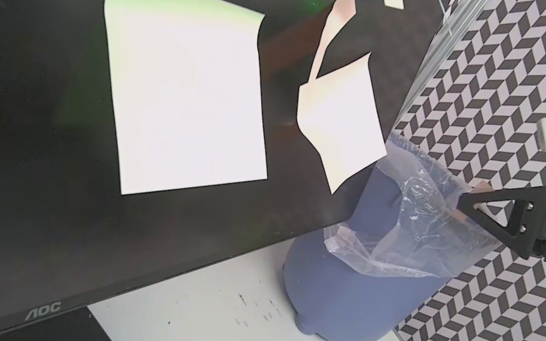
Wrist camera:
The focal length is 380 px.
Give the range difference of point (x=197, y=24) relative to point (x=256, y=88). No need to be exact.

Approx. -47 millimetres.

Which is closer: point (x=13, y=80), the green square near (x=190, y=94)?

Point (x=13, y=80).

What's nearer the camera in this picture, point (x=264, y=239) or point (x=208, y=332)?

Point (x=264, y=239).

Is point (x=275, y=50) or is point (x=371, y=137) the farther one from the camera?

Point (x=371, y=137).

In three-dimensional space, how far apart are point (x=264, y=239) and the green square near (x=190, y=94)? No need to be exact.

Approx. 163 millimetres.

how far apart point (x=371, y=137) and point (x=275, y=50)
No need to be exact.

Approx. 122 millimetres.

